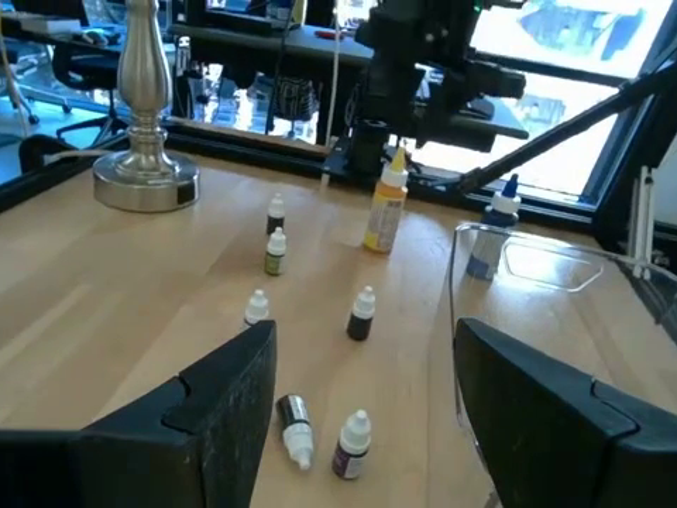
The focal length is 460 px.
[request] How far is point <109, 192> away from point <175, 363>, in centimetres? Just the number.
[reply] 28.1
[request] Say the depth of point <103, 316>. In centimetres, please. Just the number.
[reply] 35.6
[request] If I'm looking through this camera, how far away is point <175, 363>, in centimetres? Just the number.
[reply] 32.7
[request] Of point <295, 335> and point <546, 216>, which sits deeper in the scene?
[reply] point <546, 216>
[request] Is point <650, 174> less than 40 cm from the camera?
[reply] nope
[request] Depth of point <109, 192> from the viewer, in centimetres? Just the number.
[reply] 51.3
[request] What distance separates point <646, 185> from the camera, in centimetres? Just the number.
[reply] 63.9
